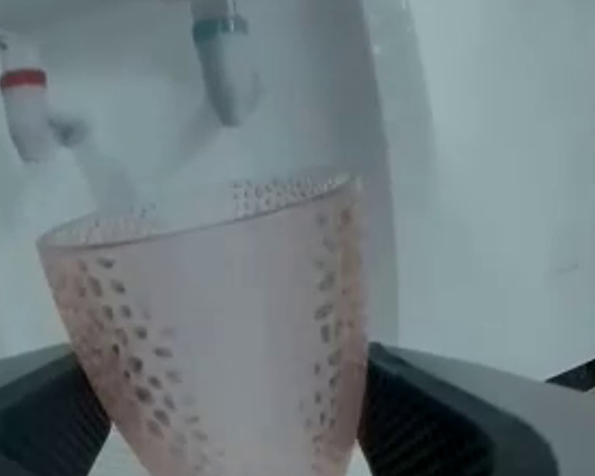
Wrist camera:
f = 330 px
1. Please report how much more distance separates the camera from the red tap located at (29, 98) than from the cup located at (228, 342). In meters, please.
Approx. 0.067 meters
2. Please report how much more distance separates the camera from the grey tap located at (221, 53) than from point (74, 444). In meters, please.
Approx. 0.058 meters
3. Please report how much more distance separates the camera from point (48, 226) than from point (230, 94). In meters, please.
Approx. 0.050 meters
4. Please report how much more distance separates the camera from point (267, 135) than from point (29, 412). In meters, please.
Approx. 0.128 meters
5. How distant is the grey tap located at (221, 53) from the red tap located at (29, 98)? In meters, please.
Approx. 0.102 meters
